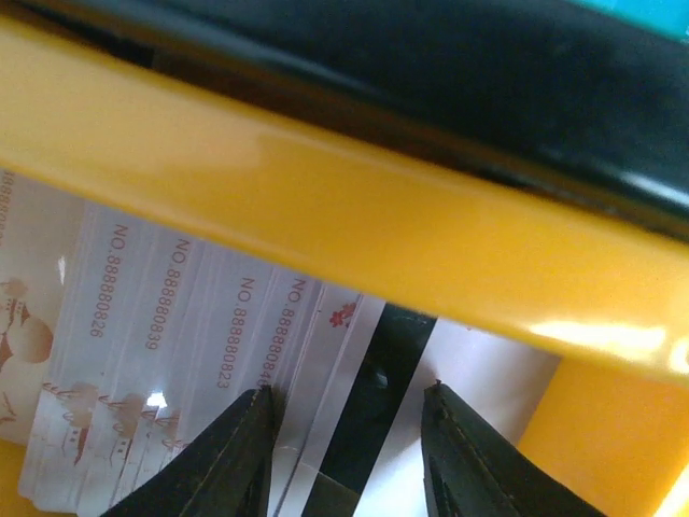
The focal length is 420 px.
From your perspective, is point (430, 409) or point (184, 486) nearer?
point (184, 486)

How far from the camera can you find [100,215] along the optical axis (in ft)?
0.278

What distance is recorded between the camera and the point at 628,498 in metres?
0.068

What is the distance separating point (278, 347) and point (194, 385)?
2.1 cm

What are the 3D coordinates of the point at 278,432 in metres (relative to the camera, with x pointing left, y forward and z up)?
(0.014, 0.093, -0.037)

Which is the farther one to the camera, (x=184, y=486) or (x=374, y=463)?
(x=374, y=463)

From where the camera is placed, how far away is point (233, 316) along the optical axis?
90mm

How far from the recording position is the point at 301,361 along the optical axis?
0.298 ft

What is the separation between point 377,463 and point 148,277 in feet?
0.213

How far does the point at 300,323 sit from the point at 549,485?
0.053m

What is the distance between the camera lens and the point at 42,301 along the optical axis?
0.309 ft

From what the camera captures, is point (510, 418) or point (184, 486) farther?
point (510, 418)

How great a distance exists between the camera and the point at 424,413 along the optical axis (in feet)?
0.304

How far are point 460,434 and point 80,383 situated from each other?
83 mm

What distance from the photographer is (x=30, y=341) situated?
9.6cm

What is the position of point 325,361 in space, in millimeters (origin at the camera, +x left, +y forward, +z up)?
(4, 91, -21)

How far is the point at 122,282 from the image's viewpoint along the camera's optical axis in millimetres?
89

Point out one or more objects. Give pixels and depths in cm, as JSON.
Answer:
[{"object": "white credit card", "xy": [371, 366], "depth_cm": 9.0}]
